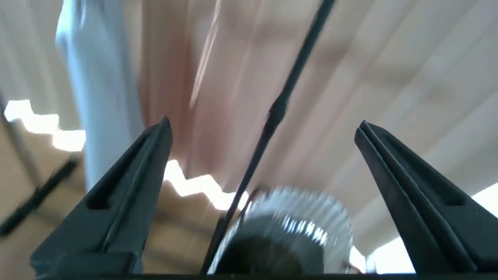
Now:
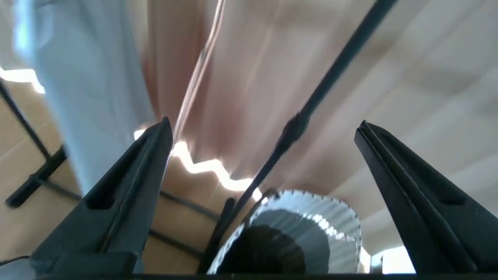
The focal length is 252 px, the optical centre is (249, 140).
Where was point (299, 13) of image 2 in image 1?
[270, 30]
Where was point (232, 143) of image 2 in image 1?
[221, 158]
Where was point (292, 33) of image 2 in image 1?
[266, 47]
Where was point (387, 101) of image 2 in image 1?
[353, 100]
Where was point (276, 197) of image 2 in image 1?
[267, 197]
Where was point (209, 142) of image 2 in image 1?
[200, 159]
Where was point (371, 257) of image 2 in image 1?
[365, 257]
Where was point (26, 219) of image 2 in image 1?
[15, 247]
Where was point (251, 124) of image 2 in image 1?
[238, 136]
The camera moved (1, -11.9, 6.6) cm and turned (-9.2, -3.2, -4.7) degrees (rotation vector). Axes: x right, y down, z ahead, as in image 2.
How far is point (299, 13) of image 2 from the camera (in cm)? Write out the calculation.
Same point in image 1: (270, 30)
Lens distortion: small
Without the rotation = (270, 30) rotated by (9.2, 3.2, 4.7) degrees = (298, -20)
Disparity in y = -20 - 13 = -33 px
Pixels from centre = -20 - 140 = -160 px
Depth = (focal length * move down - pixels from centre * move ahead) / disparity = (252 * (-11.9) - (-160) * 6.6) / (-33) = (-2998.8 - (-1056)) / (-33) = -1942.8 / (-33) = 58.9 cm
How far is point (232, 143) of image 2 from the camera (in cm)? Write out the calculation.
Same point in image 1: (221, 158)
Lens distortion: small
Without the rotation = (221, 158) rotated by (9.2, 3.2, 4.7) degrees = (235, 116)
Disparity in y = 116 - 143 = -27 px
Pixels from centre = 116 - 140 = -24 px
Depth = (focal length * move down - pixels from centre * move ahead) / disparity = (252 * (-11.9) - (-24) * 6.6) / (-27) = (-2998.8 - (-158.4)) / (-27) = -2840.4 / (-27) = 105.2 cm
